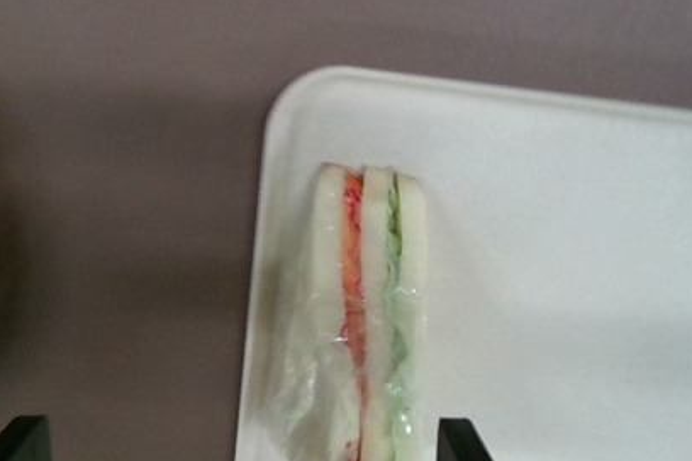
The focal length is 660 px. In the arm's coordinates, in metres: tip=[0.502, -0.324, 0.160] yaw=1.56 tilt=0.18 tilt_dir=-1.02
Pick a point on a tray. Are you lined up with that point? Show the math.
Tray: at (633, 309)
Spot straight below the gripper: (315, 252)
Error right in the image ≈ 0.147 m
Error up in the image ≈ -0.030 m
Image right, in the arm's axes = (cos(yaw), sin(yaw)) = (cos(1.56), sin(1.56)) = (0.011, 1.000)
Image up, in the arm's axes = (-sin(yaw), cos(yaw)) = (-1.000, 0.011)
Move = error right · image right + error up · image up = 0.147 · (0.011, 1.000) + (-0.030) · (-1.000, 0.011) = (0.032, 0.147) m
Goal = tip + move = (0.502, -0.324) + (0.032, 0.147) = (0.534, -0.177) m
Distance to move = √(0.032² + 0.147²) = 0.150 m
Lined up (within 0.02 m)? 0.150 ≥ 0.02, so no
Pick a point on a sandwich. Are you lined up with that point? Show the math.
Sandwich: at (363, 339)
Spot straight below the gripper: (315, 252)
Error right in the image ≈ 0.023 m
Error up in the image ≈ -0.030 m
Image right, in the arm's axes = (cos(yaw), sin(yaw)) = (cos(1.56), sin(1.56)) = (0.011, 1.000)
Image up, in the arm's axes = (-sin(yaw), cos(yaw)) = (-1.000, 0.011)
Move = error right · image right + error up · image up = 0.023 · (0.011, 1.000) + (-0.030) · (-1.000, 0.011) = (0.030, 0.023) m
Goal = tip + move = (0.502, -0.324) + (0.030, 0.023) = (0.532, -0.301) m
Distance to move = √(0.030² + 0.023²) = 0.038 m
Lined up (within 0.02 m)? 0.038 ≥ 0.02, so no
